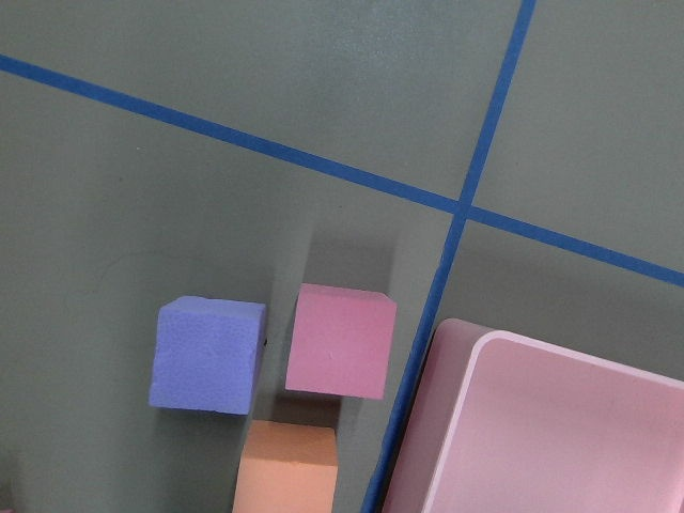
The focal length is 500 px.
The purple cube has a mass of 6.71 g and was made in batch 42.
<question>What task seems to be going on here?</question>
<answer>It looks like coloured blocks are being picked up and put into a container.</answer>
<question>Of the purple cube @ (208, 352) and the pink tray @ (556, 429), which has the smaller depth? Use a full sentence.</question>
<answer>Between the purple cube @ (208, 352) and the pink tray @ (556, 429), the lens is nearest to the purple cube.</answer>
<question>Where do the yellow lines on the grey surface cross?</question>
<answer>The lines on the grey surface are blue, not yellow, and they cross just above the pink tray.</answer>
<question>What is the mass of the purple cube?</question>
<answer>6.71 g</answer>
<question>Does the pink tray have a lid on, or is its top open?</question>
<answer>Its top is open</answer>
